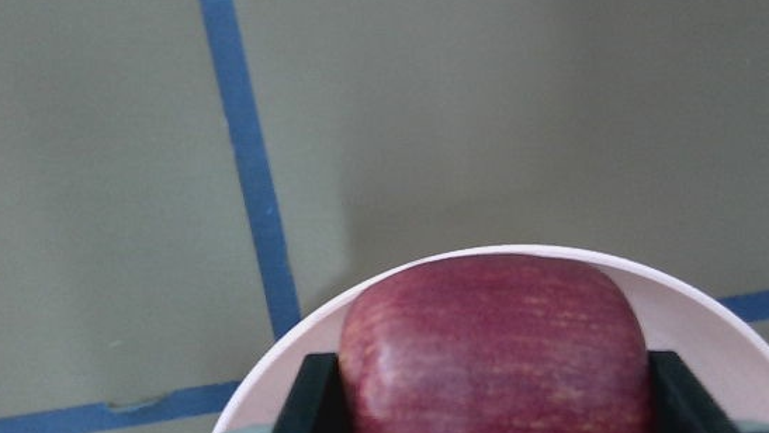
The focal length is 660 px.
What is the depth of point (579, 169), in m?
0.201
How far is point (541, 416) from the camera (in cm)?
12.0
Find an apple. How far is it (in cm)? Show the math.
Pixel: (495, 376)
Edges: (350, 409), (653, 409)
Apparent span = 653 - 350 = 303 px
Real span ≈ 5.8 cm
Distance = focal length * real span / apparent span = 660 * 5.8 / 303 = 12.6 cm
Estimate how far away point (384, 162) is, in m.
0.198
